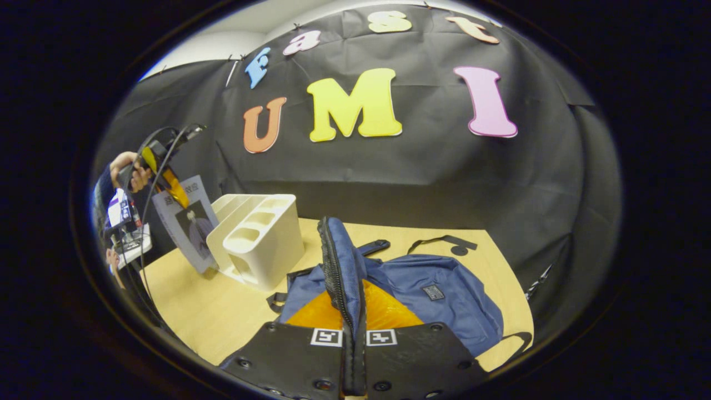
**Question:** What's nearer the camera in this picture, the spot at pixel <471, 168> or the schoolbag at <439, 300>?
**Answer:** the schoolbag at <439, 300>

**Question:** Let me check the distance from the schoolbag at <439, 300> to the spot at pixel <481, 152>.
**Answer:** 18.8 in

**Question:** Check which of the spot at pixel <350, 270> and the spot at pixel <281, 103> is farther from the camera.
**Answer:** the spot at pixel <281, 103>

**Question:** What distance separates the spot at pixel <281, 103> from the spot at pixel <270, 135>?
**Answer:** 7.5 in

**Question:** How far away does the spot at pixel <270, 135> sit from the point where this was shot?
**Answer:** 28.0 in

